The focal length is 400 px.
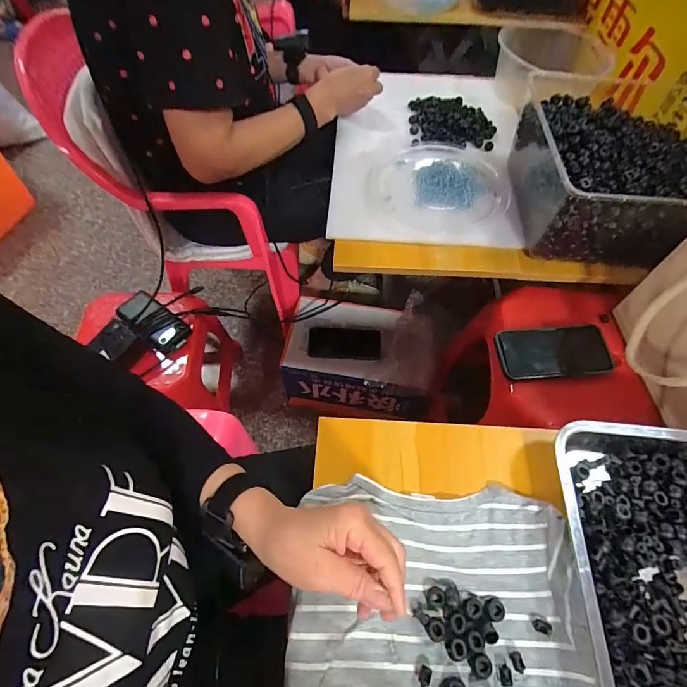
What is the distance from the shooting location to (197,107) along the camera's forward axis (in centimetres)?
55.9

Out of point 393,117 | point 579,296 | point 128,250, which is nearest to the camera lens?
point 579,296

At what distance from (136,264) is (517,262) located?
1152 millimetres

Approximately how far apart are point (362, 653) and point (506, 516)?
0.603 ft

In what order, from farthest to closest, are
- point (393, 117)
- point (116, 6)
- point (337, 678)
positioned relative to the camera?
point (393, 117) > point (116, 6) > point (337, 678)

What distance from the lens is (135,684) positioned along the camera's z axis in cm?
24.8

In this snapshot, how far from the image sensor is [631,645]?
0.32 meters

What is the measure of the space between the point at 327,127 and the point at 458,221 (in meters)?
0.28

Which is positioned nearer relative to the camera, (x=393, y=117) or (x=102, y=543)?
(x=102, y=543)

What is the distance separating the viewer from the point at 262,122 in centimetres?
62.1

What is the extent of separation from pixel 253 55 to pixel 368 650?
78.2 cm

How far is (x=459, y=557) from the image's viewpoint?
0.38 meters

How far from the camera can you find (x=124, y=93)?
597 mm

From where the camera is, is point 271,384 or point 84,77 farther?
point 271,384

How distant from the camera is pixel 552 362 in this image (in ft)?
1.89

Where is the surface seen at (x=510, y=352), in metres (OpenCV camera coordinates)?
(0.244, 0.013, 0.579)

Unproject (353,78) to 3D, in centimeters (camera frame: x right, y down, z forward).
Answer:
(1.7, -46.0, 68.8)

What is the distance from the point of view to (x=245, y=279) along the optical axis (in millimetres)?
1253

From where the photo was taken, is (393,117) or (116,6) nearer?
(116,6)

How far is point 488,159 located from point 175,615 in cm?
84.6

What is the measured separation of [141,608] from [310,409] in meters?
0.76

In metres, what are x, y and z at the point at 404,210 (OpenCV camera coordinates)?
(0.107, -0.233, 0.692)

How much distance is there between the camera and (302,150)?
2.386 ft
